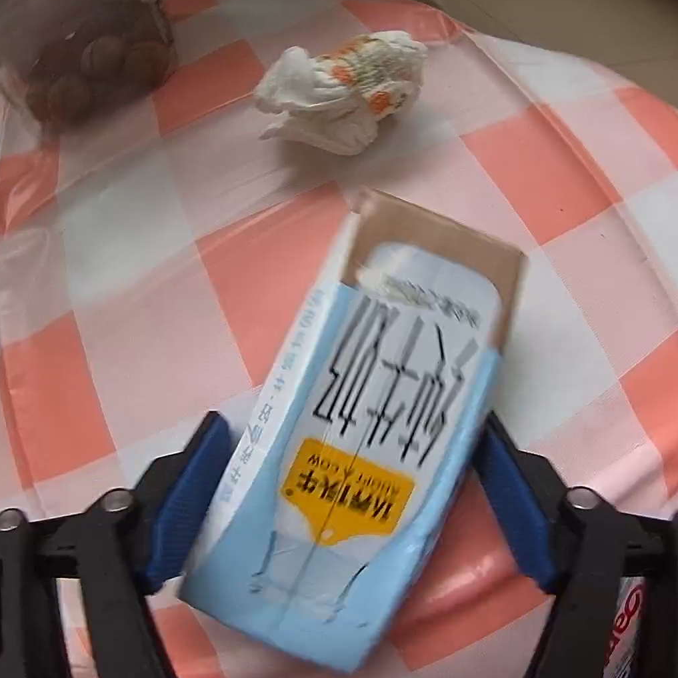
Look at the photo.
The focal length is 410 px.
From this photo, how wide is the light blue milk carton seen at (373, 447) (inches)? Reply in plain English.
The span of the light blue milk carton seen at (373, 447) from edge to edge is 2 in.
